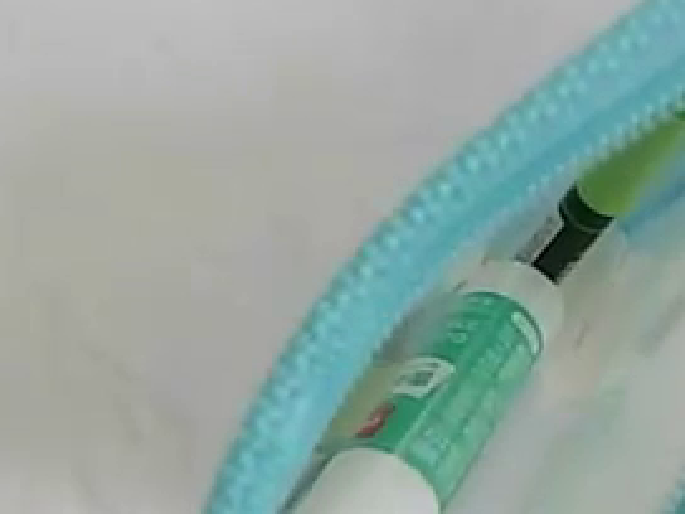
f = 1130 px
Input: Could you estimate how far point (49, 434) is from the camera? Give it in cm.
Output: 32.5
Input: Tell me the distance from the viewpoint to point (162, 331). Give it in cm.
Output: 33.1
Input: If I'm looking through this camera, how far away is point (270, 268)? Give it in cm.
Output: 33.4
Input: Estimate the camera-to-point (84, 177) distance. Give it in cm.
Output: 34.6
